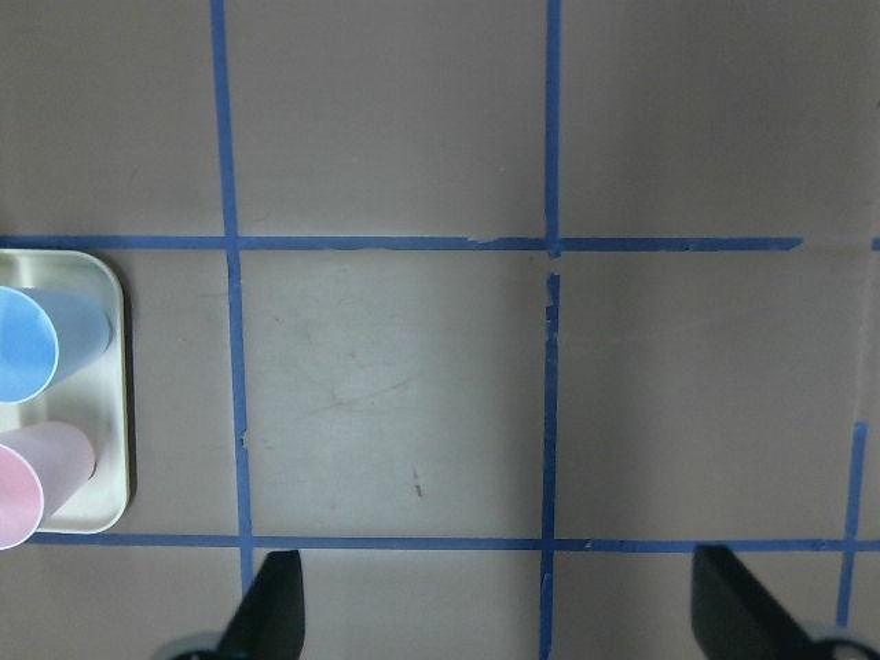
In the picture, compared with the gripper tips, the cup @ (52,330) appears higher.
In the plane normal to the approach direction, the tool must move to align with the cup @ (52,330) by 261 mm to the left and 31 mm up.
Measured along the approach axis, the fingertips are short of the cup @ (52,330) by 245 mm.
